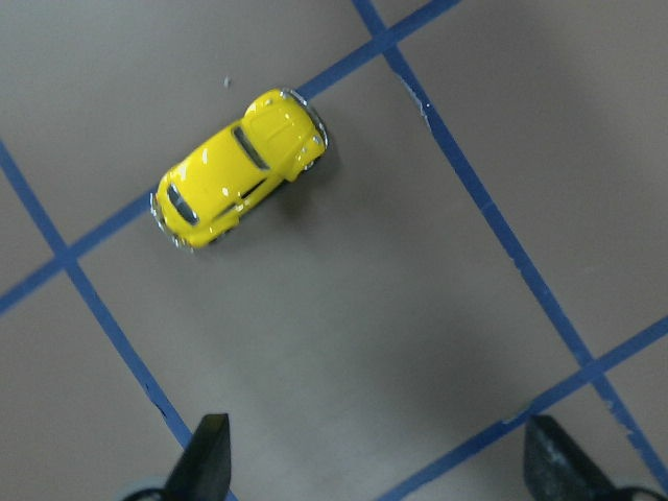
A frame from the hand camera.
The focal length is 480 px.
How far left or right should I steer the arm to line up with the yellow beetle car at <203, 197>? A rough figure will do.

left 9 cm

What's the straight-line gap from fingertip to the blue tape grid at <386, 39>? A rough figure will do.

roughly 23 cm

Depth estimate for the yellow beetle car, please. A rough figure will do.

roughly 27 cm

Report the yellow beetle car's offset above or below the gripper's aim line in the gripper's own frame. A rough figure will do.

up 7 cm

